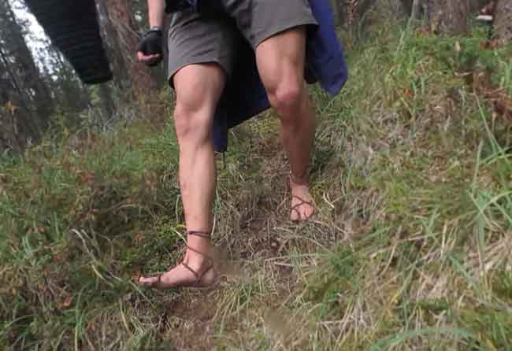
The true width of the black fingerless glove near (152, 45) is 0.08 m.
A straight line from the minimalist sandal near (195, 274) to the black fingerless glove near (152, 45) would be 0.76 m long.
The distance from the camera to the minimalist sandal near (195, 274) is 2.04 m.
